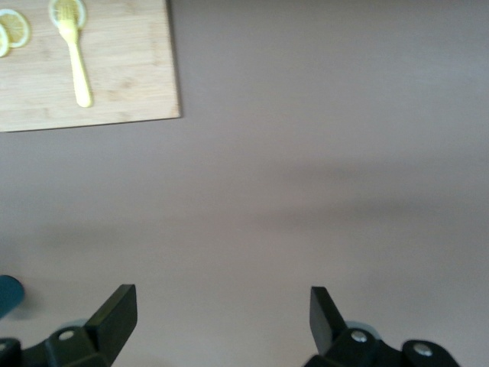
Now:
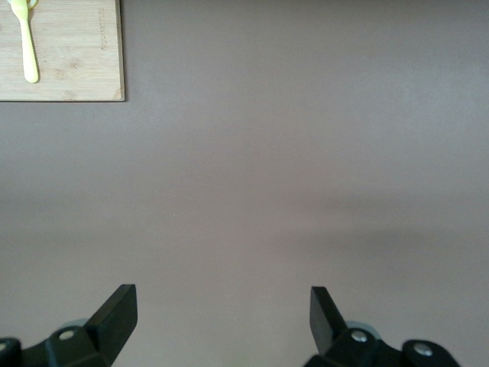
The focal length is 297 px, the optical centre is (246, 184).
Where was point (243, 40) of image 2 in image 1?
[303, 42]
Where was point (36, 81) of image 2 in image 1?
[89, 105]
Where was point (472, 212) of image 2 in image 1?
out of view
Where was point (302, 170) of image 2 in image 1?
[371, 173]
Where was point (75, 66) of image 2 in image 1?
[128, 86]
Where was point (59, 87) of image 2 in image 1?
[113, 109]
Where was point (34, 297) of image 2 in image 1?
hidden
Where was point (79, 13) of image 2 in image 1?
[129, 29]
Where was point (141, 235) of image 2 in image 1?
[207, 253]
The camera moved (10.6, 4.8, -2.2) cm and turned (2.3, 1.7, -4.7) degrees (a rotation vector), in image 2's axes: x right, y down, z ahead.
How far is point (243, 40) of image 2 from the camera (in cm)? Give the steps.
Match in image 1: (303, 42)
Lens distortion: small
Corrected for the turn = (303, 42) rotated by (-2.3, -1.7, 4.7) degrees = (304, 62)
Parallax in x = 304 − 243 = 61 px
Pixels from centre = 304 − 246 = 58 px
Depth = (focal length × move right − pixels from centre × move ahead) / parallax = (297 × 10.6 − 58 × (-2.2)) / 61 = (3148.2 − (-127.6)) / 61 = 3275.8 / 61 = 53.7 cm
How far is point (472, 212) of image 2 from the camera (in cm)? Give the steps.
Match in image 1: out of view, so can't triangulate
Estimated depth ≈ 58.7 cm
